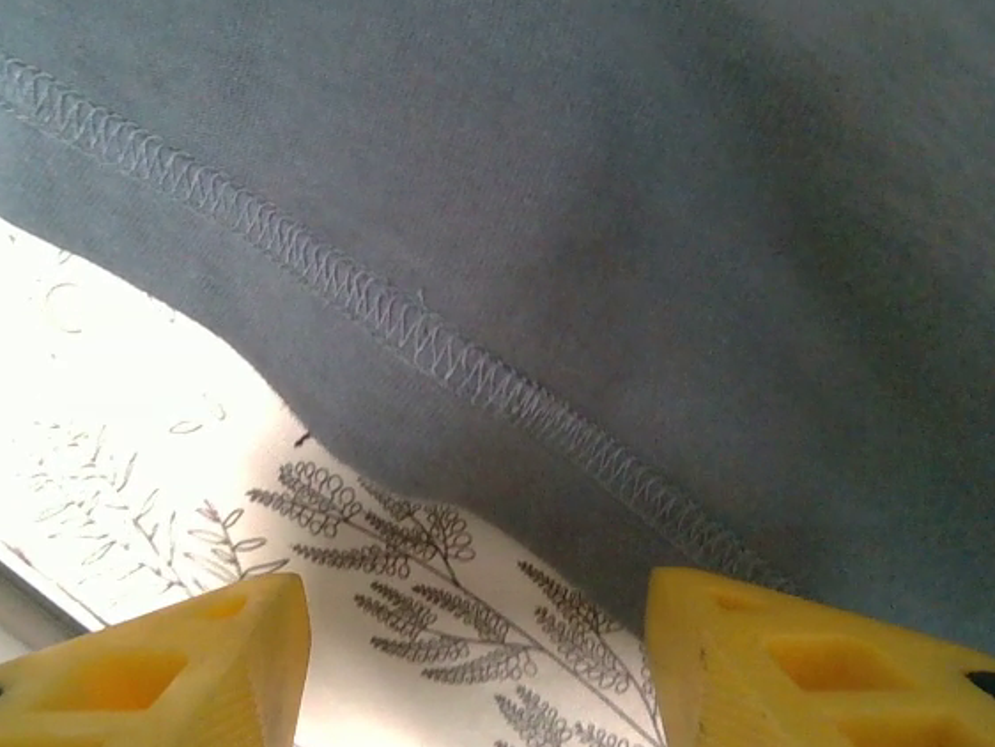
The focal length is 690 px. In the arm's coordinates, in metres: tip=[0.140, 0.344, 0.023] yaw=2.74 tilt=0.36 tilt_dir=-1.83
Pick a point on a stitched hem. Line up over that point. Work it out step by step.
Stitched hem: pixel (395, 317)
Spot straight below the gripper: (480, 570)
Offset right in the picture ≈ -0.011 m
Offset up in the picture ≈ 0.039 m
Picture right, in the arm's axes = (cos(yaw), sin(yaw)) = (cos(2.74), sin(2.74)) = (-0.920, 0.391)
Picture up, in the arm's axes = (-sin(yaw), cos(yaw)) = (-0.391, -0.920)
Move = offset right · picture right + offset up · picture up = -0.011 · (-0.920, 0.391) + 0.039 · (-0.391, -0.920) = (-0.005, -0.040) m
Goal = tip + move = (0.140, 0.344) + (-0.005, -0.040) = (0.135, 0.304) m
Distance to move = √((-0.005)² + (-0.040)²) = 0.040 m
Lined up already (within 0.02 m)? 0.040 ≥ 0.02, so no
